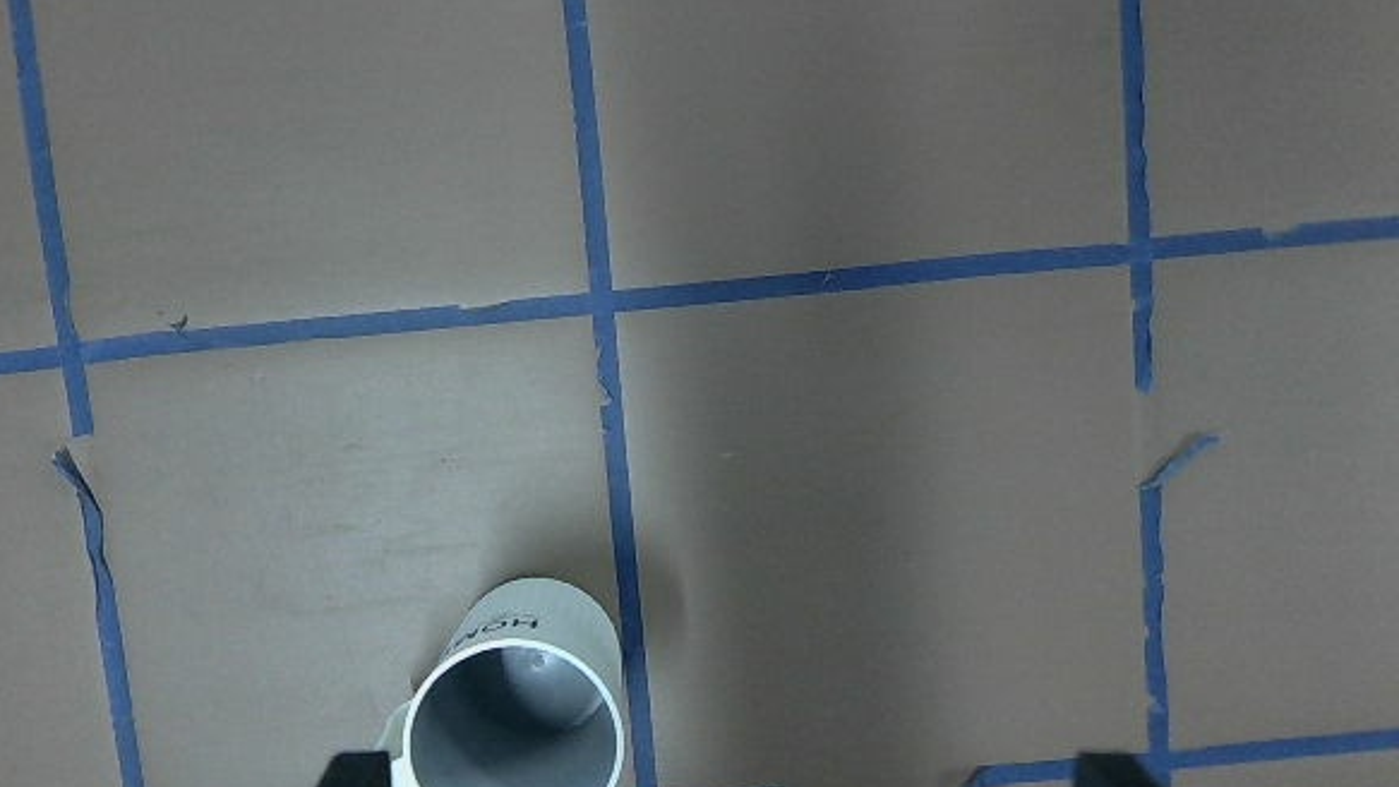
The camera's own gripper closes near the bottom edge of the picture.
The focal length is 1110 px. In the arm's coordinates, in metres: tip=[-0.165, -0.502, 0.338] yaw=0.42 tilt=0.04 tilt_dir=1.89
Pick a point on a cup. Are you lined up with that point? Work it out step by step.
Cup: at (505, 742)
Spot straight below the gripper: (668, 455)
Offset right in the picture ≈ -0.076 m
Offset up in the picture ≈ -0.127 m
Picture right, in the arm's axes = (cos(yaw), sin(yaw)) = (cos(0.42), sin(0.42)) = (0.913, 0.408)
Picture up, in the arm's axes = (-sin(yaw), cos(yaw)) = (-0.408, 0.913)
Move = offset right · picture right + offset up · picture up = -0.076 · (0.913, 0.408) + (-0.127) · (-0.408, 0.913) = (-0.018, -0.147) m
Goal = tip + move = (-0.165, -0.502) + (-0.018, -0.147) = (-0.183, -0.649) m
Distance to move = √((-0.018)² + (-0.147)²) = 0.148 m
Lined up (within 0.02 m)? 0.148 ≥ 0.02, so no
